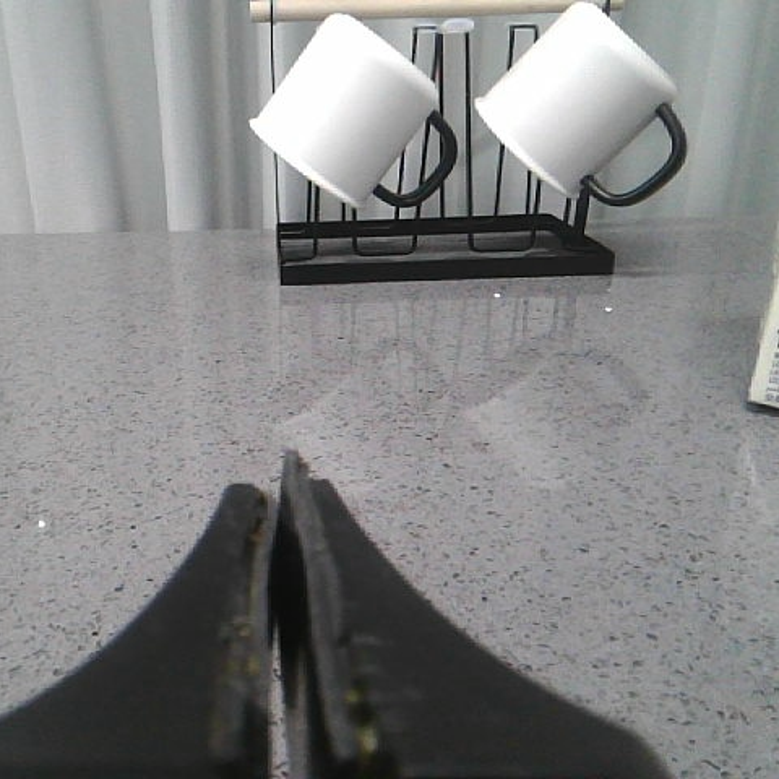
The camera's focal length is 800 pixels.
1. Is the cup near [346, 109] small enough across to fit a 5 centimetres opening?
nope
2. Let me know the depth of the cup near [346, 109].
~0.476 metres
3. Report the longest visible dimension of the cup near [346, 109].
~0.124 metres
